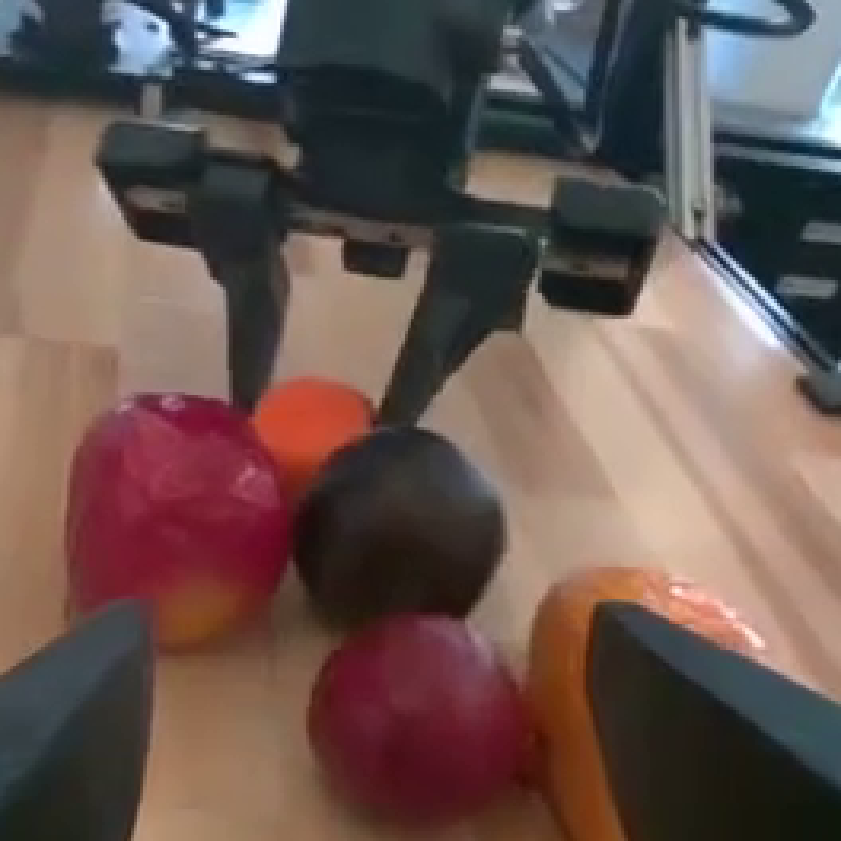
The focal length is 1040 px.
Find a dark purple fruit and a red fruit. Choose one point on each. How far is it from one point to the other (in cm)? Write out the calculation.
Dark purple fruit: pixel (402, 517), depth ≈ 26.0 cm
Red fruit: pixel (176, 501), depth ≈ 24.7 cm
Offset across the image ≈ 5.5 cm
Depth offset = 26.0 - 24.7 = 1.3 cm
Straight-line distance = √(offset across the image² + depth offset²) = √(5.5² + 1.3²) = 5.7 cm
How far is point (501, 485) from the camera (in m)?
0.36
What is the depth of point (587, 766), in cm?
22.5
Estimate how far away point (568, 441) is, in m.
0.39
